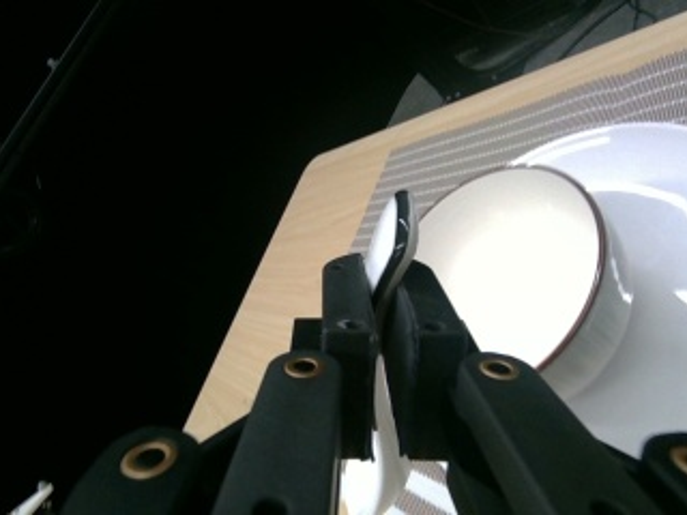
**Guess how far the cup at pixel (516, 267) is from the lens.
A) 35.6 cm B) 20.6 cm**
B) 20.6 cm

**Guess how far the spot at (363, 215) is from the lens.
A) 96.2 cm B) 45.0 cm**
B) 45.0 cm

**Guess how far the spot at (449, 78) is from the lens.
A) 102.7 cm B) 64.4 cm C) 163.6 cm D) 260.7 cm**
C) 163.6 cm

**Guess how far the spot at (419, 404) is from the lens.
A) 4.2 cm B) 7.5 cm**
B) 7.5 cm

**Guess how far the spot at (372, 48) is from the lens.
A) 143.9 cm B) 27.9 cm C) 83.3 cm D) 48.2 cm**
A) 143.9 cm

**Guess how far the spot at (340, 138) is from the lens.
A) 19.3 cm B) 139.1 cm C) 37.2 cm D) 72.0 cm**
B) 139.1 cm

